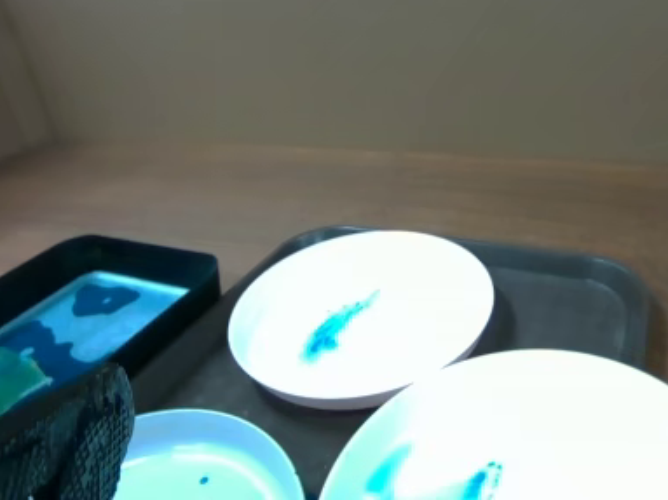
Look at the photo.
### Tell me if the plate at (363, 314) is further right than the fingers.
No.

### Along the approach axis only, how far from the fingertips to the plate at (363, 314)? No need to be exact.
26 centimetres.

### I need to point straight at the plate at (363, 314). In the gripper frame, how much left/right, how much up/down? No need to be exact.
Left by 3 centimetres; down by 18 centimetres.

